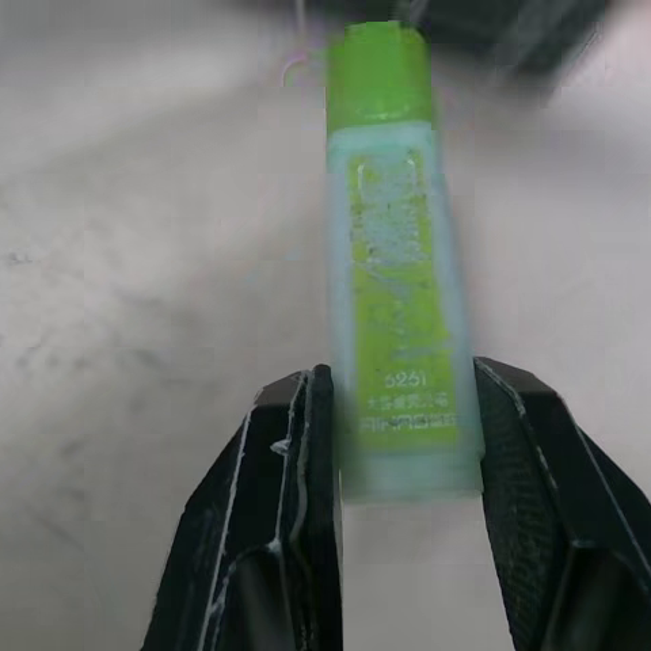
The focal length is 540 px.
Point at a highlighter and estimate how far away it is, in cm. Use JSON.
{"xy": [398, 259], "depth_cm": 9.4}
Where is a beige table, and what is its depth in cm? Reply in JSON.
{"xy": [75, 300], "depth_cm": 15.5}
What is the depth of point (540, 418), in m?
0.070
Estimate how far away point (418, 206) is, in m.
0.099
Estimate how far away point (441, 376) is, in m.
0.086
